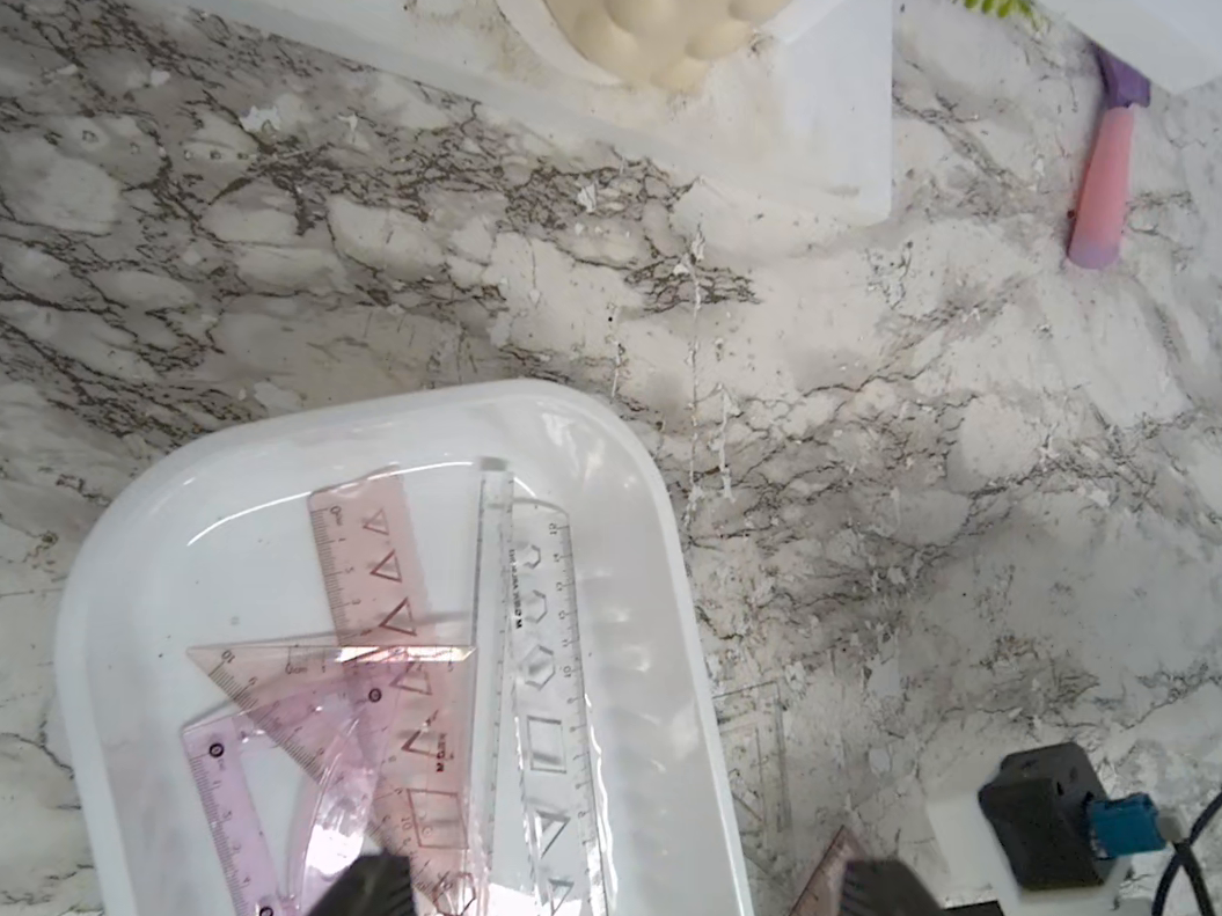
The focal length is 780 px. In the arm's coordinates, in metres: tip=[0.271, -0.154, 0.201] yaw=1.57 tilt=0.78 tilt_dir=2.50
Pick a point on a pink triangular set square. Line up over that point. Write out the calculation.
Pink triangular set square: at (334, 696)
Spot straight below the gripper: (337, 687)
Gap right in the image ≈ -0.001 m
Gap up in the image ≈ -0.003 m
Image right, in the arm's axes = (cos(yaw), sin(yaw)) = (cos(1.57), sin(1.57)) = (0.001, 1.000)
Image up, in the arm's axes = (-sin(yaw), cos(yaw)) = (-1.000, 0.001)
Move = gap right × image right + gap up × image up = -0.001 × (0.001, 1.000) + (-0.003) × (-1.000, 0.001) = (0.003, -0.001) m
Target = tip + move = (0.271, -0.154) + (0.003, -0.001) = (0.274, -0.155) m
Distance to move = √(0.003² + (-0.001)²) = 0.003 m
Lined up already (within 0.02 m)? 0.003 < 0.02, so yes
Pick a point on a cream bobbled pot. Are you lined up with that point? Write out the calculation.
Cream bobbled pot: at (644, 7)
Spot straight below the gripper: (337, 687)
Gap right in the image ≈ 0.079 m
Gap up in the image ≈ 0.212 m
Image right, in the arm's axes = (cos(yaw), sin(yaw)) = (cos(1.57), sin(1.57)) = (0.001, 1.000)
Image up, in the arm's axes = (-sin(yaw), cos(yaw)) = (-1.000, 0.001)
Move = gap right × image right + gap up × image up = 0.079 × (0.001, 1.000) + 0.212 × (-1.000, 0.001) = (-0.212, 0.079) m
Target = tip + move = (0.271, -0.154) + (-0.212, 0.079) = (0.059, -0.075) m
Distance to move = √((-0.212)² + 0.079²) = 0.226 m
Lined up (within 0.02 m)? 0.226 ≥ 0.02, so no
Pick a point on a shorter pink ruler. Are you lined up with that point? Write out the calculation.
Shorter pink ruler: at (225, 813)
Spot straight below the gripper: (337, 687)
Gap right in the image ≈ -0.031 m
Gap up in the image ≈ -0.033 m
Image right, in the arm's axes = (cos(yaw), sin(yaw)) = (cos(1.57), sin(1.57)) = (0.001, 1.000)
Image up, in the arm's axes = (-sin(yaw), cos(yaw)) = (-1.000, 0.001)
Move = gap right × image right + gap up × image up = -0.031 × (0.001, 1.000) + (-0.033) × (-1.000, 0.001) = (0.033, -0.031) m
Target = tip + move = (0.271, -0.154) + (0.033, -0.031) = (0.304, -0.185) m
Distance to move = √(0.033² + (-0.031)²) = 0.045 m
Lined up (within 0.02 m)? 0.045 ≥ 0.02, so no
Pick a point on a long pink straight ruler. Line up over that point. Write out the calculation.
Long pink straight ruler: at (358, 563)
Spot straight below the gripper: (337, 687)
Gap right in the image ≈ 0.004 m
Gap up in the image ≈ 0.037 m
Image right, in the arm's axes = (cos(yaw), sin(yaw)) = (cos(1.57), sin(1.57)) = (0.001, 1.000)
Image up, in the arm's axes = (-sin(yaw), cos(yaw)) = (-1.000, 0.001)
Move = gap right × image right + gap up × image up = 0.004 × (0.001, 1.000) + 0.037 × (-1.000, 0.001) = (-0.037, 0.004) m
Target = tip + move = (0.271, -0.154) + (-0.037, 0.004) = (0.234, -0.150) m
Distance to move = √((-0.037)² + 0.004²) = 0.037 m
Lined up already (within 0.02 m)? 0.037 ≥ 0.02, so no
